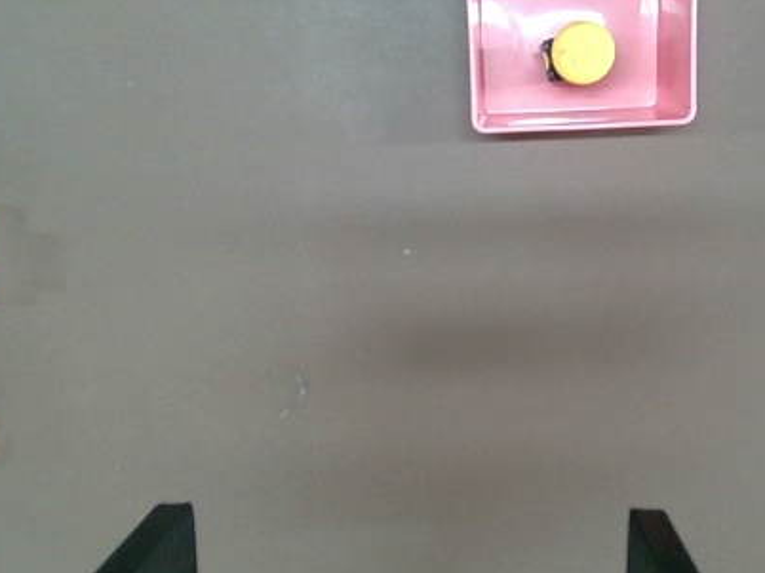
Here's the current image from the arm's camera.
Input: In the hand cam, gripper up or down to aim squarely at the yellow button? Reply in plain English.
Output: For the fingers to point right at the yellow button, the wrist-cam view says move up.
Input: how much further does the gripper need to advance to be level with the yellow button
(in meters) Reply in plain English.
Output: The forward distance from the fingertips along the tool axis to the yellow button is 0.306 m.
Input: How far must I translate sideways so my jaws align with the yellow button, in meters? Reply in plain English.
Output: The lateral move that lines the hand up with the yellow button is 0.085 m right.
